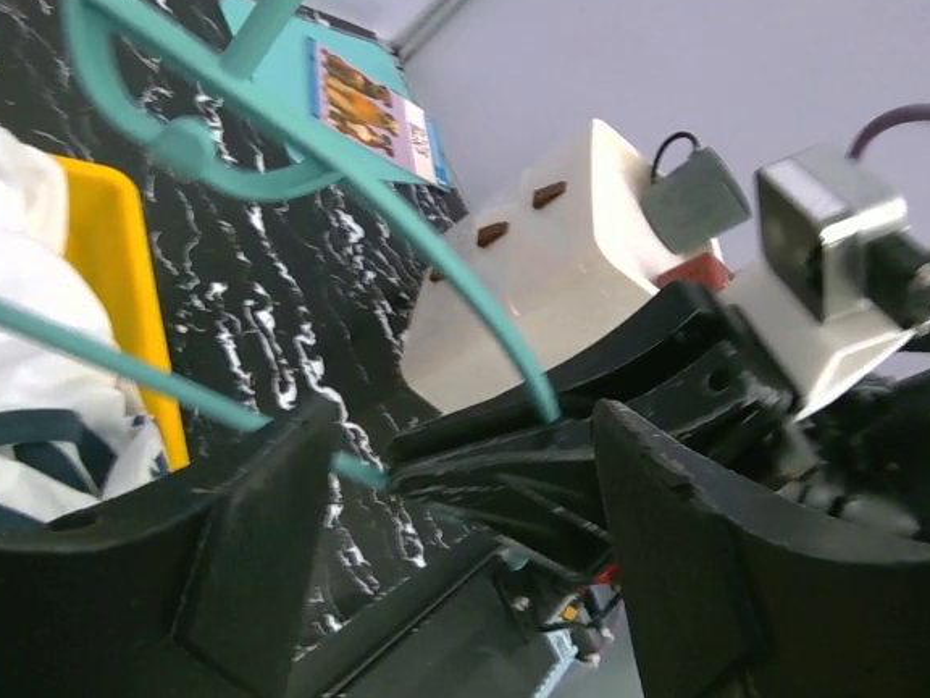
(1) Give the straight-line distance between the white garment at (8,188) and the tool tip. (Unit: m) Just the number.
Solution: 0.346
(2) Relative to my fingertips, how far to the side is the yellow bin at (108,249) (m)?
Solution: left: 0.250
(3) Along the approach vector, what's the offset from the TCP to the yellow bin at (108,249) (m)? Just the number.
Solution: 0.232
